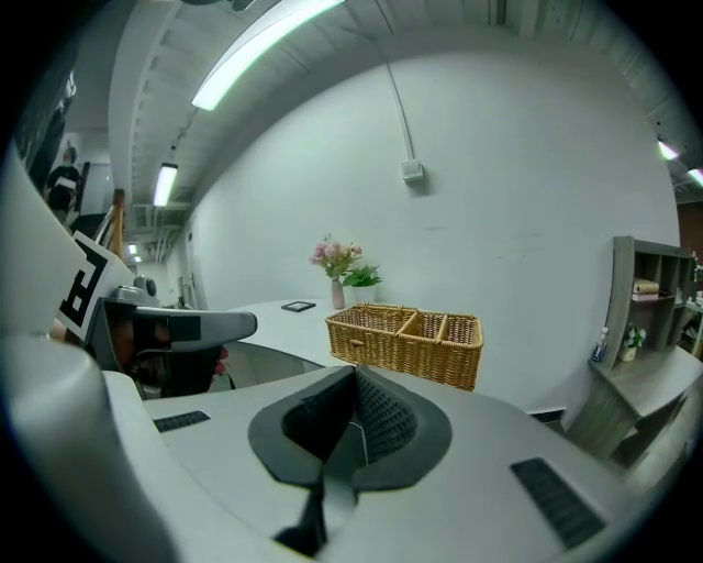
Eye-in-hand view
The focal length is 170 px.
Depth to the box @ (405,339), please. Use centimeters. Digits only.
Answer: 26.4
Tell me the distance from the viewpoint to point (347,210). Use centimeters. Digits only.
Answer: 84.4
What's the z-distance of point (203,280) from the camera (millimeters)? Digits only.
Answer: 2185
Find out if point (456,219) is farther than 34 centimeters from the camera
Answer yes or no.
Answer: Yes.
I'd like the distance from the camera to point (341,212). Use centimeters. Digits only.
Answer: 86.3
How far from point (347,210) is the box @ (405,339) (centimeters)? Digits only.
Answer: 77.1
